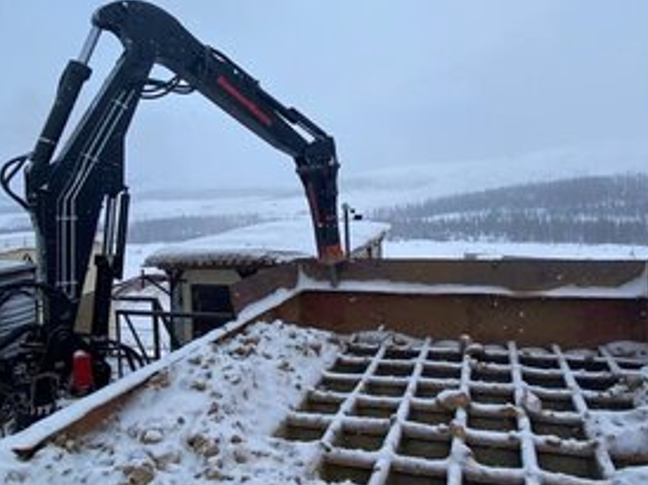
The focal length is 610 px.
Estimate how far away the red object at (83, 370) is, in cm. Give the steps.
Opposite edges: (82, 349), (82, 395)
Real span ≈ 31.3 cm
Span in the image = 395 - 349 = 46 px
Depth = focal length × real span / span in the image = 610 × 31.3 / 46 = 415.1 cm
